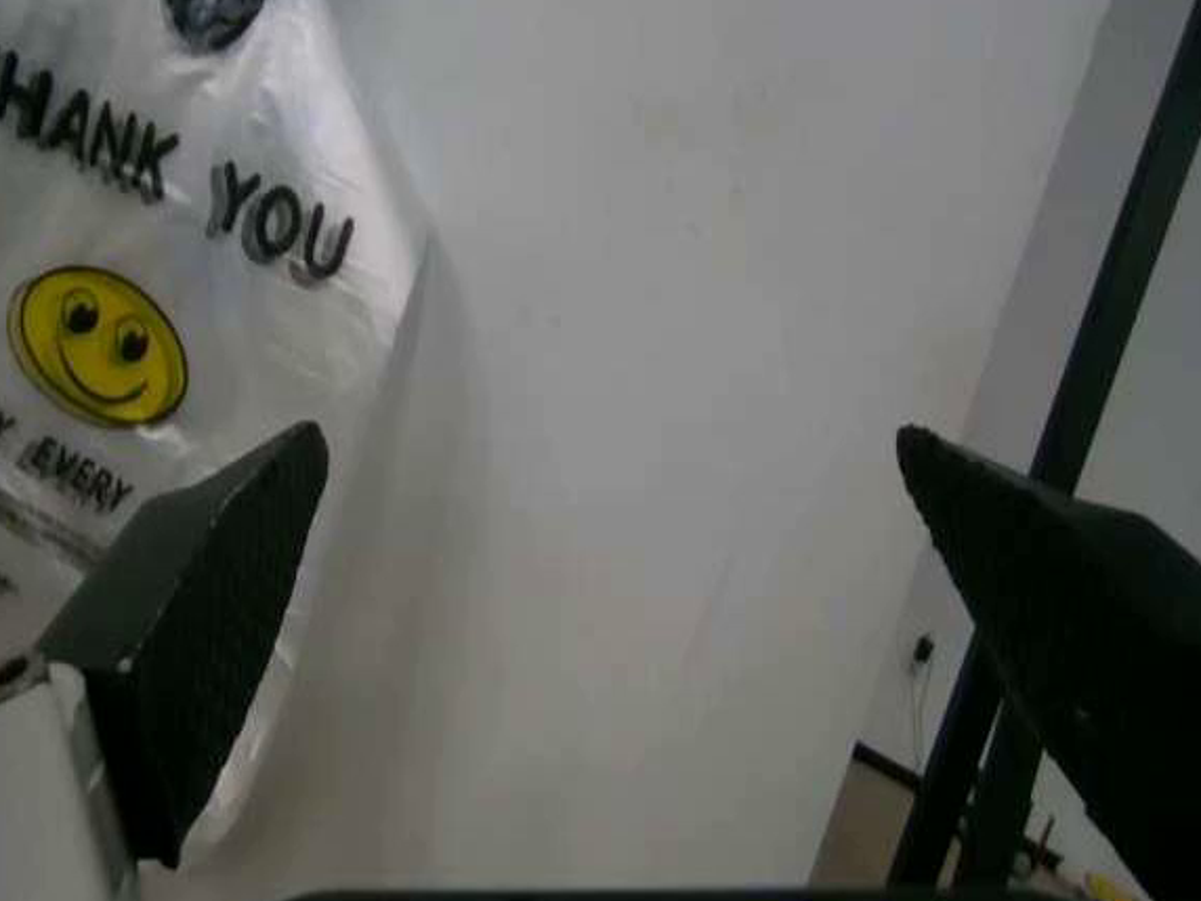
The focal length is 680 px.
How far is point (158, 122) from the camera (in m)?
0.39
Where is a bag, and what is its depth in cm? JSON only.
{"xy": [150, 250], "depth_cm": 38.3}
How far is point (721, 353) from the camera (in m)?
0.44
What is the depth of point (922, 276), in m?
0.44
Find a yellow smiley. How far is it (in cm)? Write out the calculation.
Position in the image: (93, 343)
Edges: (31, 280), (166, 415)
Span in pixels = √((166 − 31)² + (415 − 280)²) = 191 px
Real span ≈ 10.5 cm
Distance from the camera = focal length × real span ÷ span in pixels = 680 × 10.5 ÷ 191 = 37.4 cm
